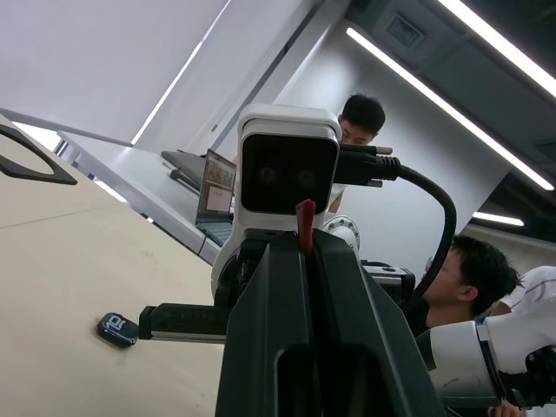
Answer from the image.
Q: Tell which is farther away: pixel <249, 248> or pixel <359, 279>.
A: Pixel <249, 248>.
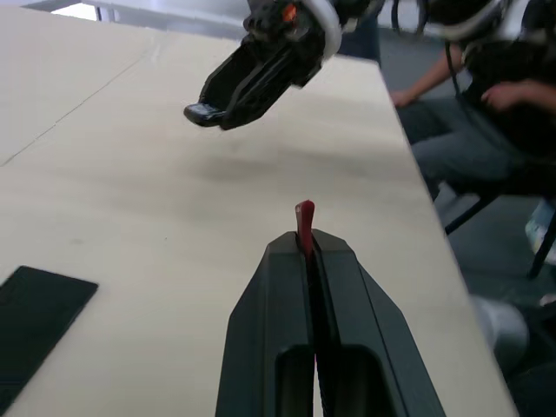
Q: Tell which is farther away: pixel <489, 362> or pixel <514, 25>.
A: Pixel <514, 25>.
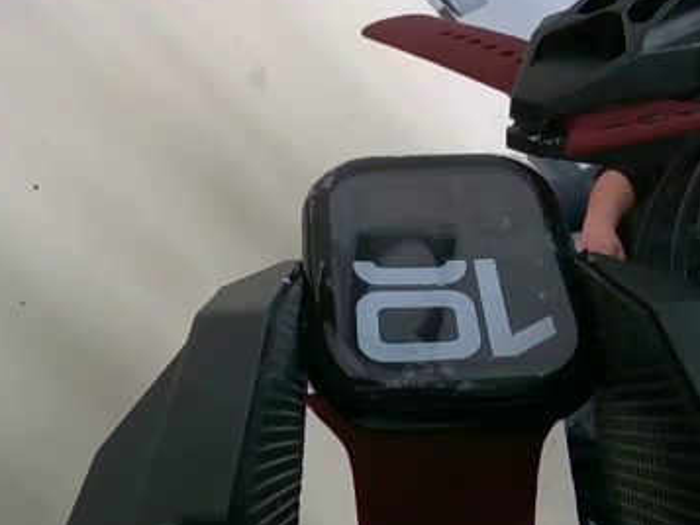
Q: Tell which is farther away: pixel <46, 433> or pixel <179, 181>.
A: Pixel <179, 181>.
